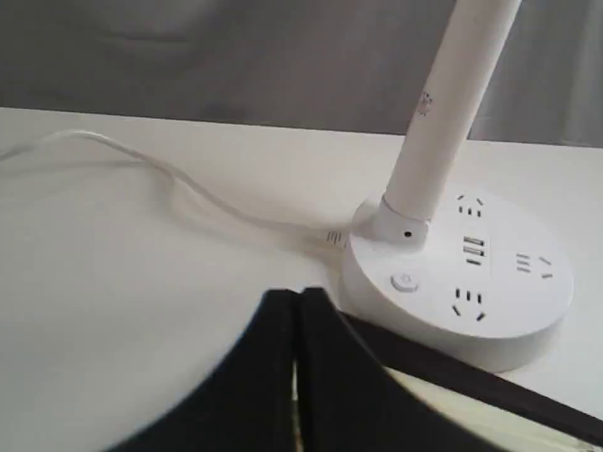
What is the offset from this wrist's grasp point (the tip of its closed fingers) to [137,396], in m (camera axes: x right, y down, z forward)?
(-0.086, 0.068, 0.184)

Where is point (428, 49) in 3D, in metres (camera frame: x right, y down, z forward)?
(0.254, -0.354, 1.128)

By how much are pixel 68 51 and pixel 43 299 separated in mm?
982

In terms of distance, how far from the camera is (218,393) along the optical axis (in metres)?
0.077

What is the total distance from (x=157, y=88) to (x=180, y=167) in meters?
0.820

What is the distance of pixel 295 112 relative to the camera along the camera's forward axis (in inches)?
48.01

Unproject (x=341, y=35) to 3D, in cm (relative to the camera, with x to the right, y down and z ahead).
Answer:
(8.0, -38.3, 112.1)

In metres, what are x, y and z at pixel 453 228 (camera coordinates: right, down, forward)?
(0.103, 0.001, 0.387)

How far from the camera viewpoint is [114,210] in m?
0.412

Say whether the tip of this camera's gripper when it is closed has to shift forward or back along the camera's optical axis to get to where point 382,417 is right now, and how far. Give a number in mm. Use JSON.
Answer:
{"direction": "back", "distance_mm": 53}

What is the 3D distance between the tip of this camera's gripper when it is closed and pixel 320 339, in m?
0.030

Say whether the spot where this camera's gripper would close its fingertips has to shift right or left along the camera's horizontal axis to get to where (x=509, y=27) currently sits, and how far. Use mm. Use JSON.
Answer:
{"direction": "right", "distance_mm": 103}

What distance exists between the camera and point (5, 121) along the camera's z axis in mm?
481

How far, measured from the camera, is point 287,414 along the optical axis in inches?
2.86

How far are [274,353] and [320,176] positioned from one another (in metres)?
0.386

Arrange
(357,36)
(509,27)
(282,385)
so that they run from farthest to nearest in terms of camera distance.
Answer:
(357,36)
(509,27)
(282,385)

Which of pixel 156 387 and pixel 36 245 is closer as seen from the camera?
pixel 156 387

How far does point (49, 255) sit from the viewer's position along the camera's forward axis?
37.4cm

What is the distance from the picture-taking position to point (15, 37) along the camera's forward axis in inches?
45.72

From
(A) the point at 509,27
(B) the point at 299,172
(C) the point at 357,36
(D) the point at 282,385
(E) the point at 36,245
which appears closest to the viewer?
(D) the point at 282,385

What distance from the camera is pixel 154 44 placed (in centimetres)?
115.6

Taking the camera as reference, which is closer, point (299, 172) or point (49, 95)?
point (299, 172)

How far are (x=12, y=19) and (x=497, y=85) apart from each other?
1015mm

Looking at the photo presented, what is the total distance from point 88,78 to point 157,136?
0.826 m

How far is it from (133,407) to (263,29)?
96.0 cm

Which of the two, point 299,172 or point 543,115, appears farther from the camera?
point 543,115

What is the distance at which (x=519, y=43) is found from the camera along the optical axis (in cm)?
113.7
